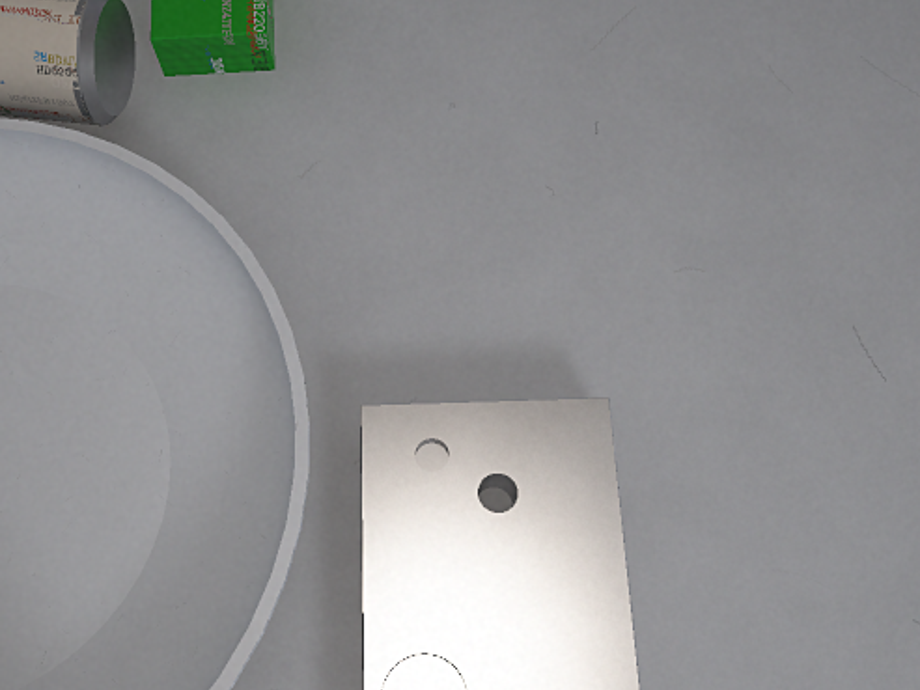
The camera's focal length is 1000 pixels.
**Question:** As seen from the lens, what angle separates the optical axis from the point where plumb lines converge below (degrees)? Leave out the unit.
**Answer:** 21

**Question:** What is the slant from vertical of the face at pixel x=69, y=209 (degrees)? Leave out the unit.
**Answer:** 63

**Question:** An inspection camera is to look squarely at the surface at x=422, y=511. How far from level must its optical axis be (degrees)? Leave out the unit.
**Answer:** 90

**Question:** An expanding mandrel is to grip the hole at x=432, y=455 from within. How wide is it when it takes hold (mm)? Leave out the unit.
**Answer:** 12

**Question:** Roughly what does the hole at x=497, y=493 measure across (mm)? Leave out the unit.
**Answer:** 13

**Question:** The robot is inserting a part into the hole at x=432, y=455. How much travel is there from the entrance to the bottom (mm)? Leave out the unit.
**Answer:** 6

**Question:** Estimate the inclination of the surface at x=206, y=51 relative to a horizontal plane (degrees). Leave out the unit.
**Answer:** 90

